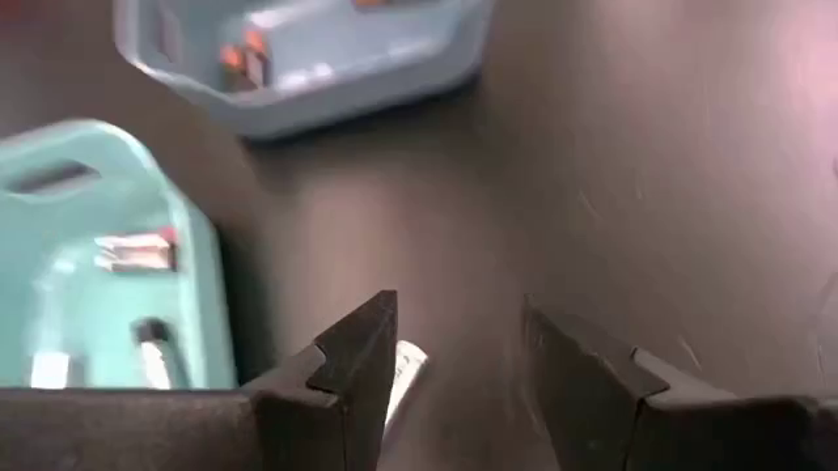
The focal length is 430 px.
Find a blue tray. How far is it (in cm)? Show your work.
Pixel: (402, 59)
Opposite edges: (139, 69), (477, 69)
Span in pixels = 477 - 139 = 338 px
Physical span: about 14.2 cm
Depth = focal length * physical span / span in pixels = 430 * 14.2 / 338 = 18.1 cm
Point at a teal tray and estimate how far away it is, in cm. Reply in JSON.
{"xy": [85, 187], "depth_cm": 17.4}
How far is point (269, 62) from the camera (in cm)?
22.6
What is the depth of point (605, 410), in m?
0.066
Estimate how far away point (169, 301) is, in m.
0.187
